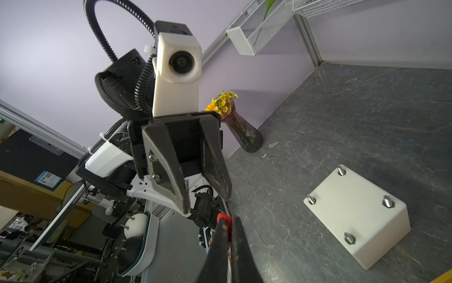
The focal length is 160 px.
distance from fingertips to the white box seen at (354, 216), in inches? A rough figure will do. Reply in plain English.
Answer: Straight-line range from the fingertips to the white box seen at (354, 216): 11 inches.
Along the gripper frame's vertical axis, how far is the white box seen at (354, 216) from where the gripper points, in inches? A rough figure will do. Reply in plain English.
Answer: The up/down move of the end effector in its own frame that lines it up with the white box seen at (354, 216) is 6 inches down.
